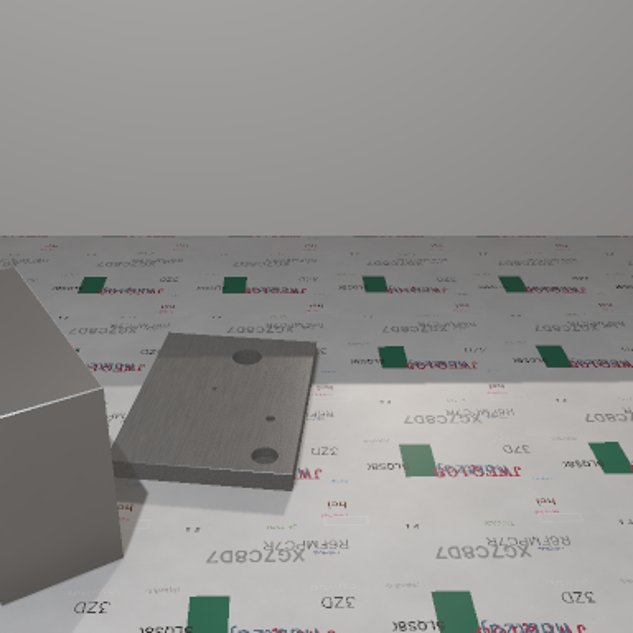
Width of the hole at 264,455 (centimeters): 2.2
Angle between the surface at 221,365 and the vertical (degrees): 90
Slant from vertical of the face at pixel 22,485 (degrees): 0
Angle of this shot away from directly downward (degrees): 61
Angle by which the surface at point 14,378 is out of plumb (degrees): 90
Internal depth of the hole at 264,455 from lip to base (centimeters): 0.9
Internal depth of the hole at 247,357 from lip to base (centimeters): 1.5
